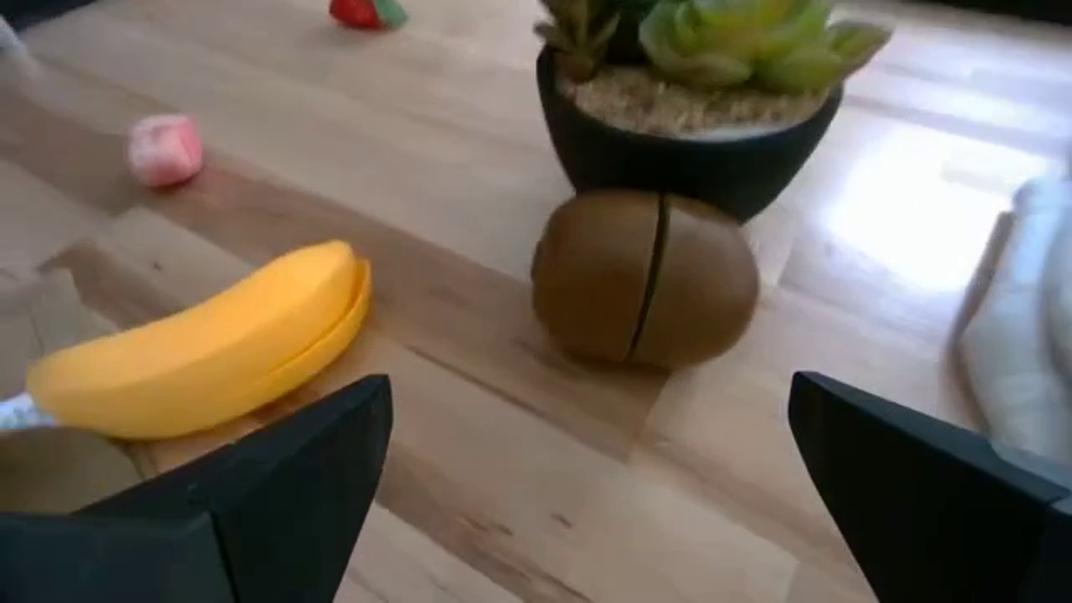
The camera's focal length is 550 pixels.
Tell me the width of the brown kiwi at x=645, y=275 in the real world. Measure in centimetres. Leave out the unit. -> 6.3
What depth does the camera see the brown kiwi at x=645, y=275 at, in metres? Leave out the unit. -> 0.143
